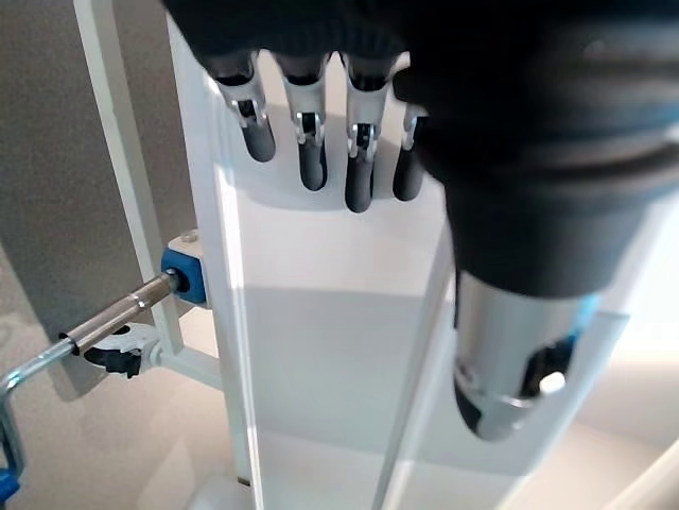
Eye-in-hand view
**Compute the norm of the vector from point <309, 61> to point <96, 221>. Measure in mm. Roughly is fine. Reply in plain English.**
Point <309, 61> and point <96, 221> are 562 millimeters apart.

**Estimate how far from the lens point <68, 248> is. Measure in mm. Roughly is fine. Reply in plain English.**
The z-distance from the camera to point <68, 248> is 500 millimeters.

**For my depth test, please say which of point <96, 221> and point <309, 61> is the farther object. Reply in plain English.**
Out of point <96, 221> and point <309, 61>, the one further from the camera is point <96, 221>.

